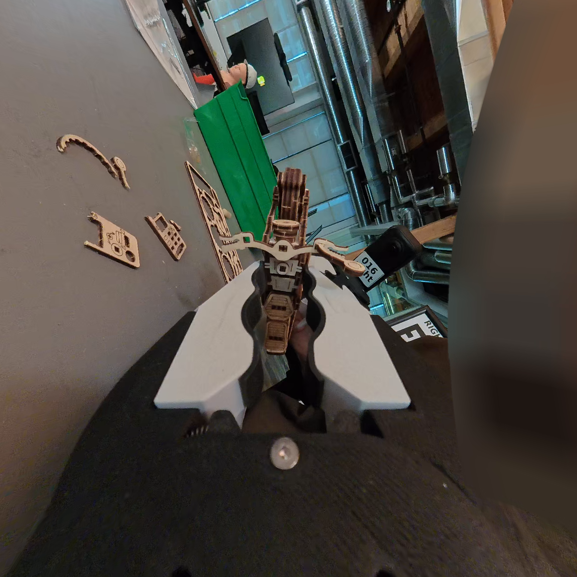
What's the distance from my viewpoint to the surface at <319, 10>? approx. 4.47m
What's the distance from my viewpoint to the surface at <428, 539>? approx. 0.04m
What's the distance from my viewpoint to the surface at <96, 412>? approx. 0.06m
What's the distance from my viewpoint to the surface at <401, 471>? approx. 0.05m
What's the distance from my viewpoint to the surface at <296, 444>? approx. 0.05m
